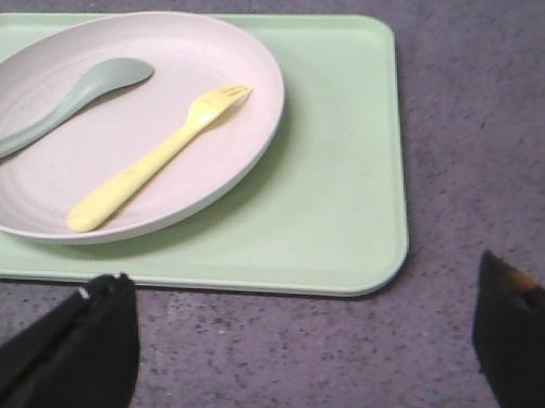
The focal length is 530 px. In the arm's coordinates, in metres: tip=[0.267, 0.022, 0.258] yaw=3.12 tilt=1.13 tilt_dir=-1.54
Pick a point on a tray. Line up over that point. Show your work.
Tray: at (312, 224)
Going straight down, the gripper lands: below the image
Gap right in the image ≈ -0.008 m
Gap up in the image ≈ 0.136 m
Image right, in the arm's axes = (cos(yaw), sin(yaw)) = (cos(3.12), sin(3.12)) = (-1.000, 0.022)
Image up, in the arm's axes = (-sin(yaw), cos(yaw)) = (-0.022, -1.000)
Move = gap right * image right + gap up * image up = -0.008 * (-1.000, 0.022) + 0.136 * (-0.022, -1.000) = (0.005, -0.136) m
New position = tip + move = (0.267, 0.022) + (0.005, -0.136) = (0.272, -0.114) m
Length of the move = sqrt(0.005^2 + (-0.136)^2) = 0.136 m
Lined up already (within 0.02 m)? 0.136 >= 0.02, so no
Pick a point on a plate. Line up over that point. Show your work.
Plate: at (23, 196)
Going straight down, the gripper lands: below the image
Gap right in the image ≈ -0.192 m
Gap up in the image ≈ 0.166 m
Image right, in the arm's axes = (cos(yaw), sin(yaw)) = (cos(3.12), sin(3.12)) = (-1.000, 0.022)
Image up, in the arm's axes = (-sin(yaw), cos(yaw)) = (-0.022, -1.000)
Move = gap right * image right + gap up * image up = -0.192 * (-1.000, 0.022) + 0.166 * (-0.022, -1.000) = (0.188, -0.170) m
New position = tip + move = (0.267, 0.022) + (0.188, -0.170) = (0.455, -0.148) m
Length of the move = sqrt(0.188^2 + (-0.170)^2) = 0.253 m
Lined up already (within 0.02 m)? 0.253 >= 0.02, so no
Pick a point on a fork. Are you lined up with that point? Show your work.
Fork: at (95, 208)
Going straight down, the gripper lands: below the image
Gap right in the image ≈ -0.140 m
Gap up in the image ≈ 0.151 m
Image right, in the arm's axes = (cos(yaw), sin(yaw)) = (cos(3.12), sin(3.12)) = (-1.000, 0.022)
Image up, in the arm's axes = (-sin(yaw), cos(yaw)) = (-0.022, -1.000)
Move = gap right * image right + gap up * image up = -0.140 * (-1.000, 0.022) + 0.151 * (-0.022, -1.000) = (0.137, -0.154) m
New position = tip + move = (0.267, 0.022) + (0.137, -0.154) = (0.404, -0.132) m
Length of the move = sqrt(0.137^2 + (-0.154)^2) = 0.206 m
Lined up (within 0.02 m)? 0.206 >= 0.02, so no
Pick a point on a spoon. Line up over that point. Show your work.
Spoon: at (119, 72)
Going straight down, the gripper lands: below the image
Gap right in the image ≈ -0.149 m
Gap up in the image ≈ 0.275 m
Image right, in the arm's axes = (cos(yaw), sin(yaw)) = (cos(3.12), sin(3.12)) = (-1.000, 0.022)
Image up, in the arm's axes = (-sin(yaw), cos(yaw)) = (-0.022, -1.000)
Move = gap right * image right + gap up * image up = -0.149 * (-1.000, 0.022) + 0.275 * (-0.022, -1.000) = (0.143, -0.278) m
New position = tip + move = (0.267, 0.022) + (0.143, -0.278) = (0.410, -0.256) m
Length of the move = sqrt(0.143^2 + (-0.278)^2) = 0.313 m
Lined up already (within 0.02 m)? 0.313 >= 0.02, so no
